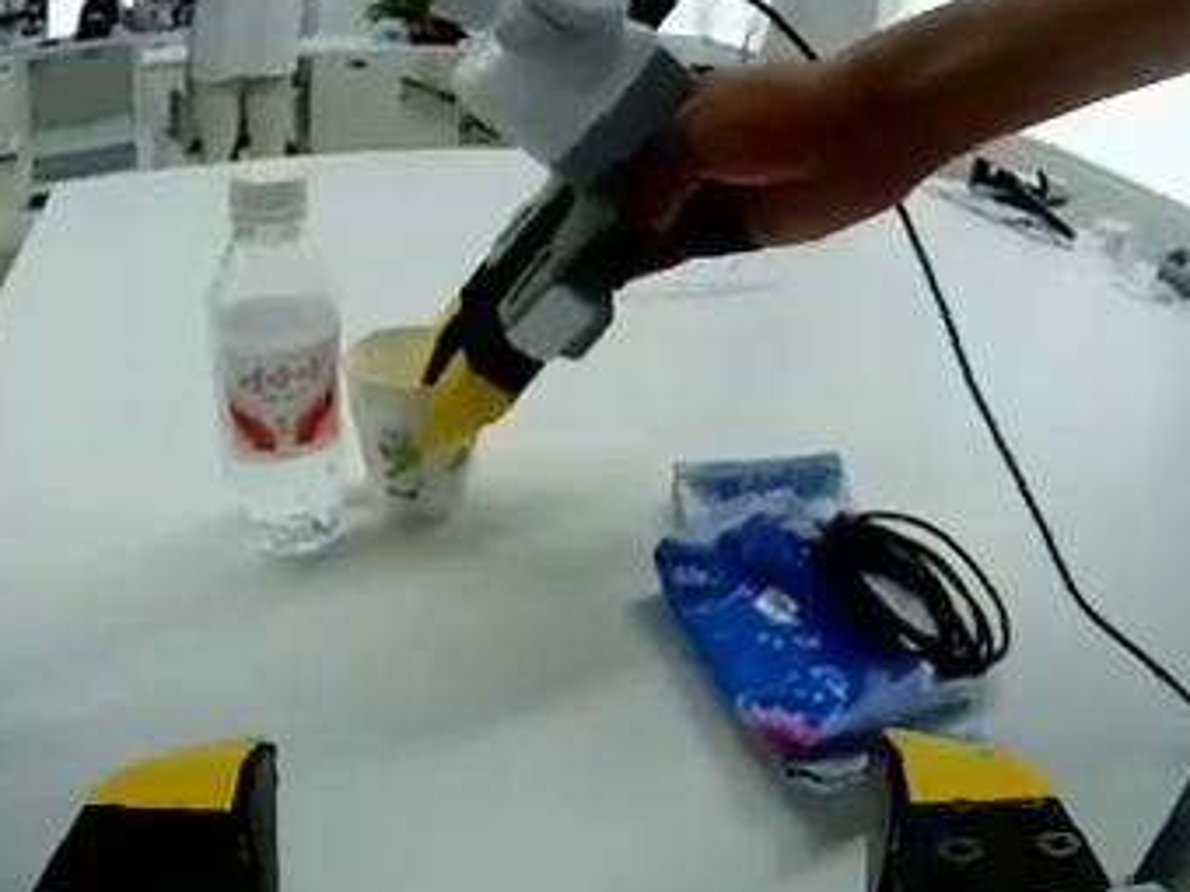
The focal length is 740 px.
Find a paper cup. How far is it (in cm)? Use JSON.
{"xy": [418, 480], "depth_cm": 35.1}
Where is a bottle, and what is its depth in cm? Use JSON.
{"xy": [278, 355], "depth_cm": 27.5}
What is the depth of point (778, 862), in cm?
23.1
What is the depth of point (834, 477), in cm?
40.8
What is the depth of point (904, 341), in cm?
66.9
